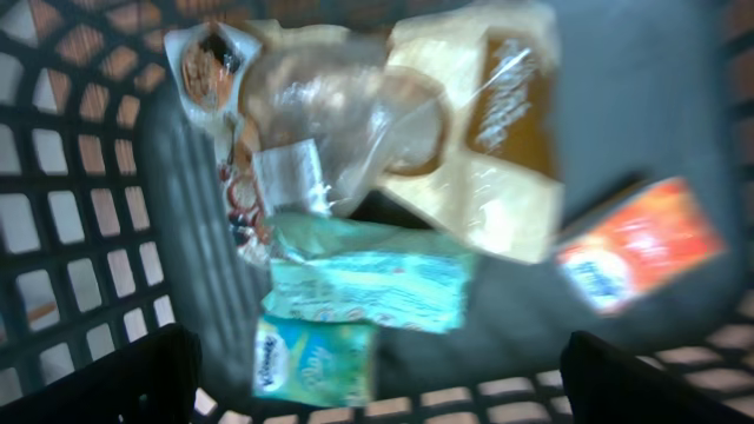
Input: Is the orange box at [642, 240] right of the gripper or left of it?
Output: right
Input: What is the remaining forward travel for the fingers to reach the orange box (inches)? A rough figure will do.
Output: 5 in
Input: tcp to the teal packet along the approach axis, how far
(Unit: inches) A rough figure will do.
Output: 5 in
